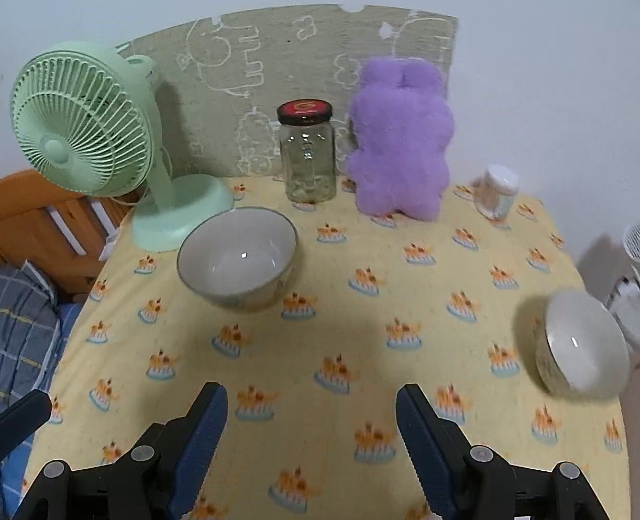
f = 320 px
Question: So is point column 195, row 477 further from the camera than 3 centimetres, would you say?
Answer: Yes

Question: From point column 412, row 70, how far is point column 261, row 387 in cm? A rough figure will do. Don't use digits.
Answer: Forty-two centimetres

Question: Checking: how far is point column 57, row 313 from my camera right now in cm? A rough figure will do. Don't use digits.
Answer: Seventy-one centimetres

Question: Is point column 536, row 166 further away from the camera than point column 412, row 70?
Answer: Yes

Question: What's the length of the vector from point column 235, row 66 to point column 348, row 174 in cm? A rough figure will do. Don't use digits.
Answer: Twenty-three centimetres

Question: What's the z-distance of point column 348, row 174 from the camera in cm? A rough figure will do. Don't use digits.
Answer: Forty-three centimetres

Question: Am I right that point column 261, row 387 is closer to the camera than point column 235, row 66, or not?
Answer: Yes

